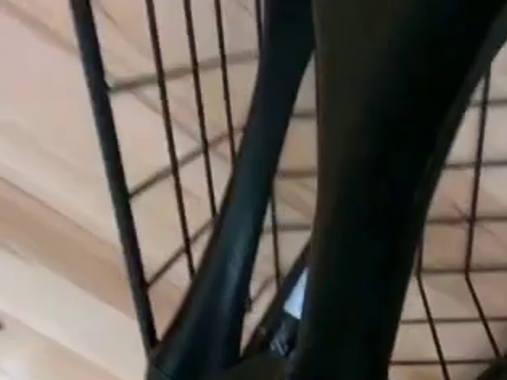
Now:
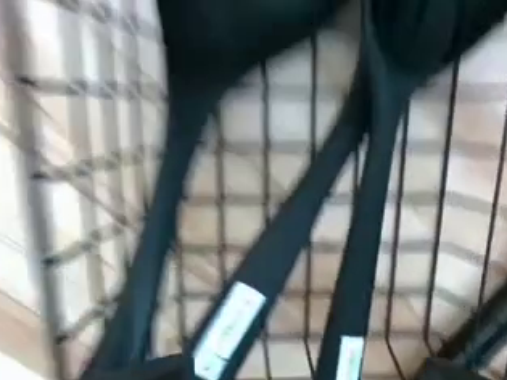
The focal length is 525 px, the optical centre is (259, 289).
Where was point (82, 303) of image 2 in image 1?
[168, 241]
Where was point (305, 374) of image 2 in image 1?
[419, 316]
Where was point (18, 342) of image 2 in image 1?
[104, 282]
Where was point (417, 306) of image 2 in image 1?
out of view
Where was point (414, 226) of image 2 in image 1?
out of view
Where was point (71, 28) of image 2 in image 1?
out of view
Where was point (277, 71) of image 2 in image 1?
out of view
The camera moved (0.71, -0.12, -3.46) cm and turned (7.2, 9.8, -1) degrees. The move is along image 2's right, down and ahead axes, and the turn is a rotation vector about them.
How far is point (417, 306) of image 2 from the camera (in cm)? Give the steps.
In image 1: out of view, so can't triangulate
Estimated depth ≈ 31.2 cm
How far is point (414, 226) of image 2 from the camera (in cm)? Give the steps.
In image 1: out of view, so can't triangulate
Estimated depth ≈ 29.5 cm
